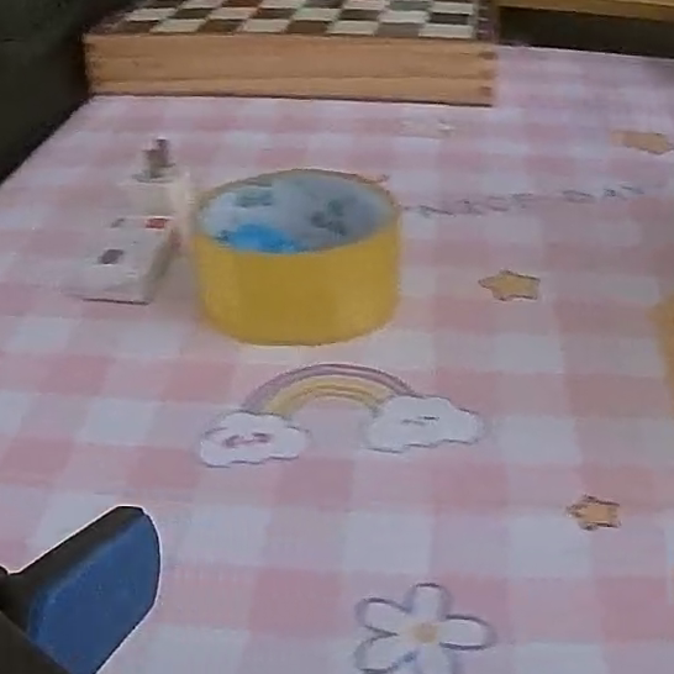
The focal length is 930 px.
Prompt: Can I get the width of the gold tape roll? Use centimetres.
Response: Around 8.6 centimeters, I'd say.

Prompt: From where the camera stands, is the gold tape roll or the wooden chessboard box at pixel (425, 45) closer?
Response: The gold tape roll is the nearer one.

